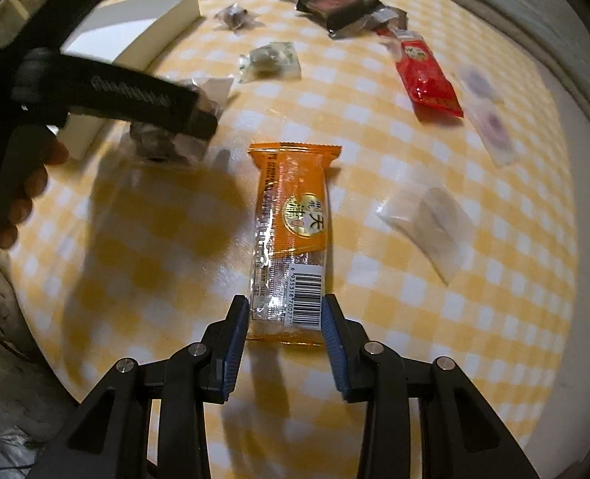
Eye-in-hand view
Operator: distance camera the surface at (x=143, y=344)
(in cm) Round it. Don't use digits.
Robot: fourteen centimetres
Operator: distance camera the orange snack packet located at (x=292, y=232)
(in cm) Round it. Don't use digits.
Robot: fourteen centimetres
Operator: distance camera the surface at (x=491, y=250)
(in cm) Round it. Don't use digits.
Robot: sixteen centimetres
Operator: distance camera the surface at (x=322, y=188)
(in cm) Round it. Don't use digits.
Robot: fifteen centimetres
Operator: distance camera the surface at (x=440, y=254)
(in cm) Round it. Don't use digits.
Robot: sixteen centimetres
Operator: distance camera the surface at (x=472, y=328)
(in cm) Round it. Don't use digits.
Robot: fourteen centimetres
